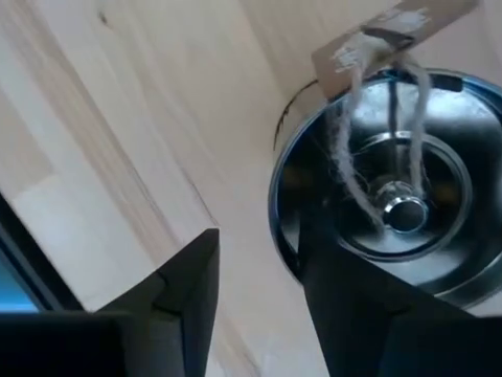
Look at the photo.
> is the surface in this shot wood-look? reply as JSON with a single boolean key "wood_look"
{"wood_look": true}
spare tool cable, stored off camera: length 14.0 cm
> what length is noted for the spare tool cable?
The spare tool cable is noted as 14.0 cm long.
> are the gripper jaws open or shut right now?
The gripper jaws are open, with a gap between them.
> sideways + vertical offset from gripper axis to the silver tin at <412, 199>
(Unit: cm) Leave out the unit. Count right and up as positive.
+4.0, +2.0
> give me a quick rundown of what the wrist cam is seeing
A shiny round metal container sits on a pale wood-grain surface at the right, with a brown tag and some fuzzy string across its top. Two dark gripper fingers come in from the bottom edge, and there's a dark-edged bluish patch in the lower left corner.
